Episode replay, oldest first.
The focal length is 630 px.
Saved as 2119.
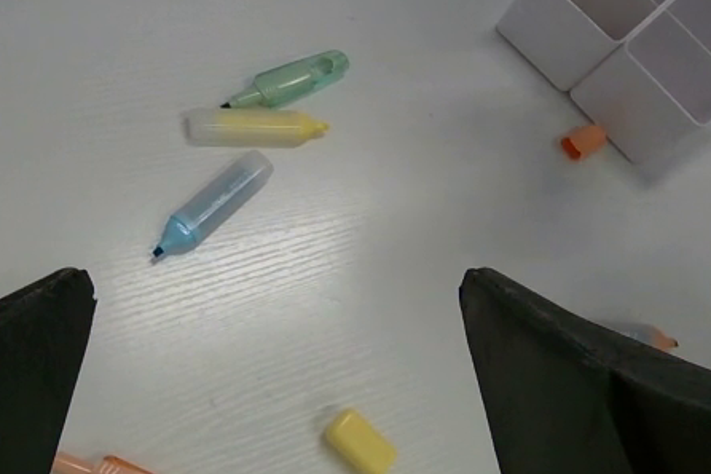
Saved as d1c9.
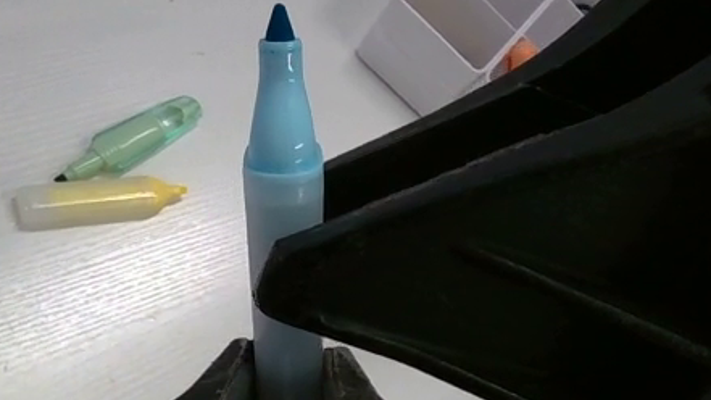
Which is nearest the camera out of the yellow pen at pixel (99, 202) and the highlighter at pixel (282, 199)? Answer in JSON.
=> {"result": "highlighter"}
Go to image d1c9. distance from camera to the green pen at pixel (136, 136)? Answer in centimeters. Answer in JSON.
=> {"result_cm": 40.6}
